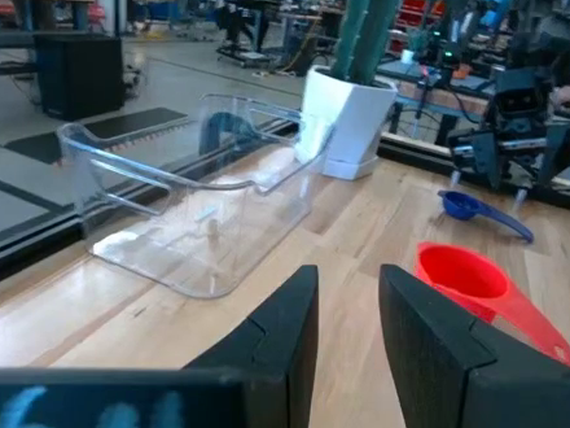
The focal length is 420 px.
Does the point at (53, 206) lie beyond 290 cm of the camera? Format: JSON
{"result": false}
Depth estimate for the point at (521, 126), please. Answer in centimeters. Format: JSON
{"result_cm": 49.5}
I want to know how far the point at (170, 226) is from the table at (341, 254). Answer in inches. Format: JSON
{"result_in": 7.3}
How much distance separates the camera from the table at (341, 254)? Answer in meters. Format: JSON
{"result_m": 0.438}
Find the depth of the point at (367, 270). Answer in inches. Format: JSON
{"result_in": 16.4}
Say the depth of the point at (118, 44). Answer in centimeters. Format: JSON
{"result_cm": 352.9}
